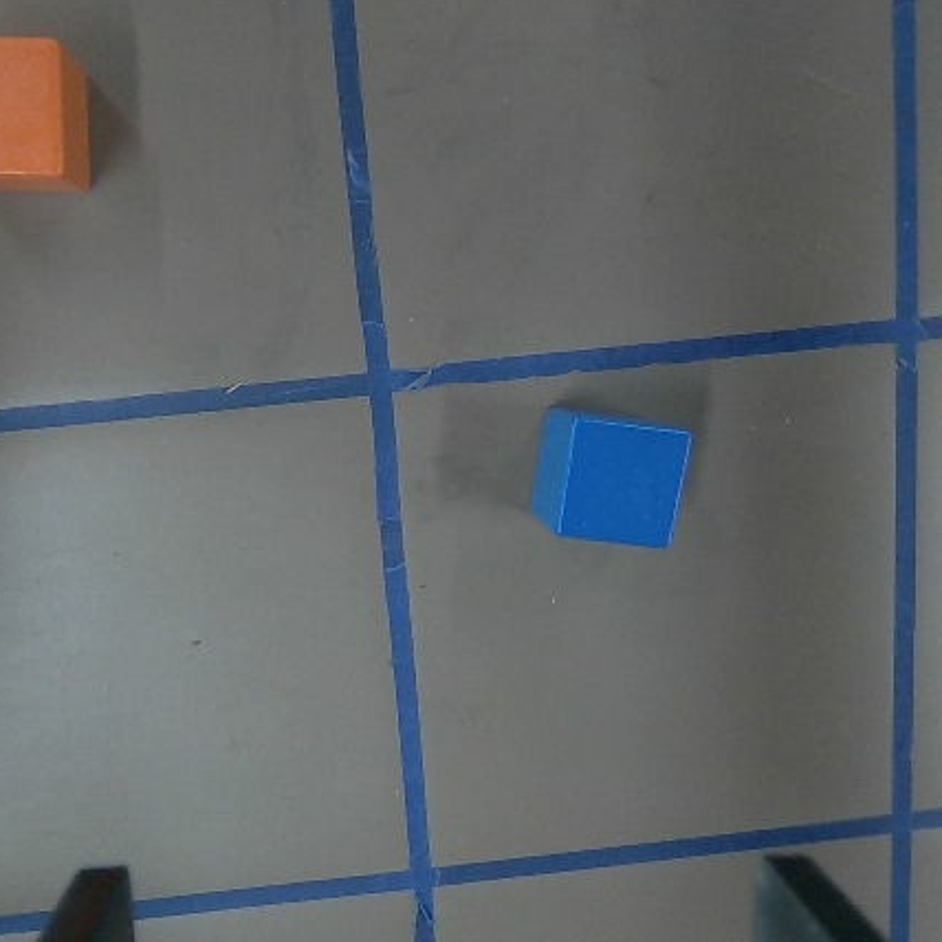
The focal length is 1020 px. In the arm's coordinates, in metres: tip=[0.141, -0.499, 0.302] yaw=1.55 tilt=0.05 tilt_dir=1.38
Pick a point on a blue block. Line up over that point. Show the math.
Blue block: at (608, 472)
Going straight down, the gripper lands at: (358, 563)
Gap right in the picture ≈ 0.099 m
Gap up in the picture ≈ 0.043 m
Picture right, in the arm's axes = (cos(yaw), sin(yaw)) = (cos(1.55), sin(1.55)) = (0.021, 1.000)
Picture up, in the arm's axes = (-sin(yaw), cos(yaw)) = (-1.000, 0.021)
Move = gap right * picture right + gap up * picture up = 0.099 * (0.021, 1.000) + 0.043 * (-1.000, 0.021) = (-0.041, 0.100) m
Goal = tip + move = (0.141, -0.499) + (-0.041, 0.100) = (0.100, -0.399) m
Length of the move = sqrt((-0.041)^2 + 0.100^2) = 0.108 m
Lined up to begin with (within 0.02 m)? 0.108 >= 0.02, so no
